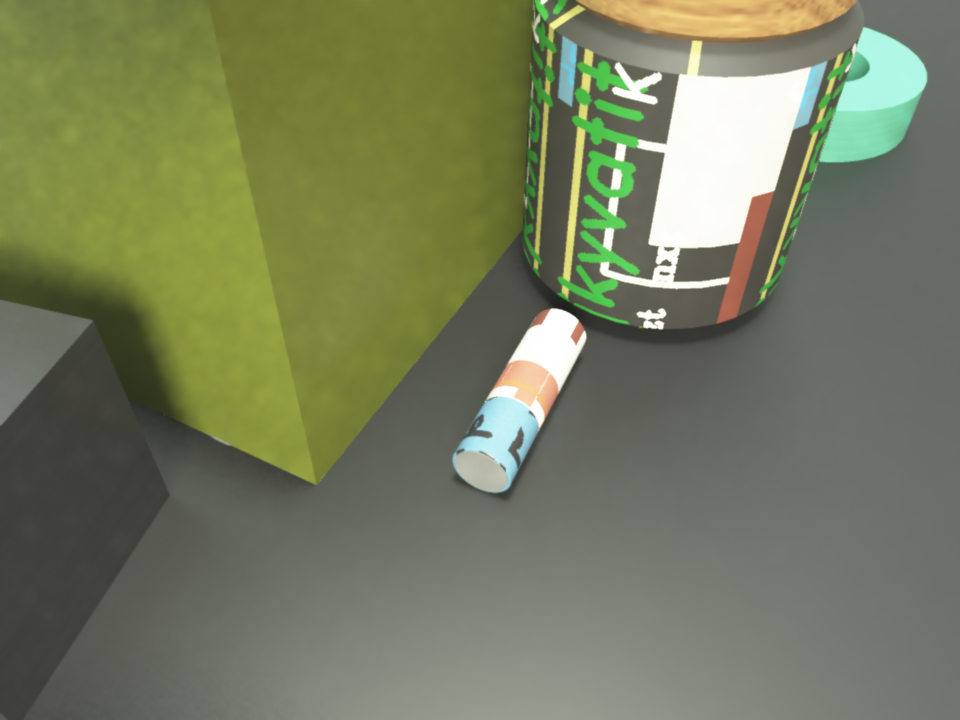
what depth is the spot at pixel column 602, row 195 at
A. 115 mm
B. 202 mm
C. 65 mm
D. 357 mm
B
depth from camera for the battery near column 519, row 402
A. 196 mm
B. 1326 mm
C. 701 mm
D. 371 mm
A
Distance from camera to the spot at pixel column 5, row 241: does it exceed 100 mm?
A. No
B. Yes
B
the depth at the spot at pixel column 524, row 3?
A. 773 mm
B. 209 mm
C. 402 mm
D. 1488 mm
B
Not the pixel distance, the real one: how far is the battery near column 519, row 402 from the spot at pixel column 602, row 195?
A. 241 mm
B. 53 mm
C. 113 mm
B
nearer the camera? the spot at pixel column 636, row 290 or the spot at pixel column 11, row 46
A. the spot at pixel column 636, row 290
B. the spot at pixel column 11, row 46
B
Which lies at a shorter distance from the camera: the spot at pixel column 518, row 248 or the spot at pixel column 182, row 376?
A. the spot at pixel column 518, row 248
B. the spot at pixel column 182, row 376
B
